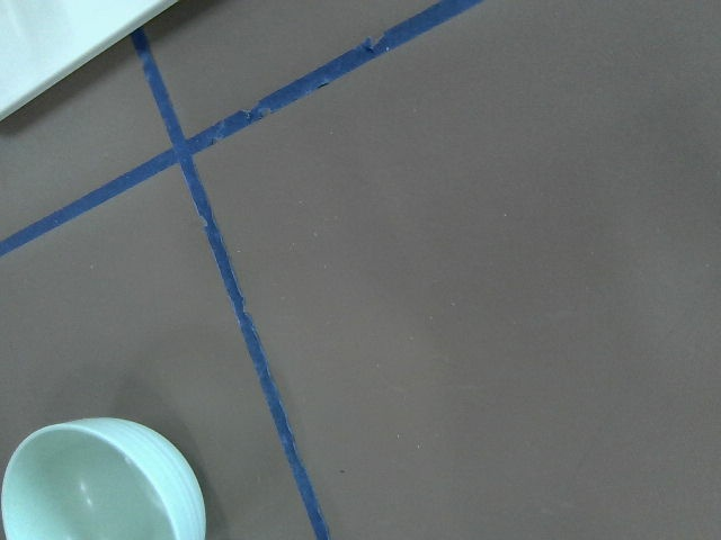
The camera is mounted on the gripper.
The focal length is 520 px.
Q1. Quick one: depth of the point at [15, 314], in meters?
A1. I'd estimate 0.382 meters.

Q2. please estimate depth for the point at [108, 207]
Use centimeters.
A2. Its depth is about 34.3 centimeters.

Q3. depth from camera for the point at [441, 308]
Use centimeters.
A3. Roughly 27.8 centimeters from the viewpoint.

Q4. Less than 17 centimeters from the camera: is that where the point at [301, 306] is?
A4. no

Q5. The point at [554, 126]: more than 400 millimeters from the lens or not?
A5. no

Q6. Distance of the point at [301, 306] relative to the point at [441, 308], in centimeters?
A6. Close to 8.2 centimeters.

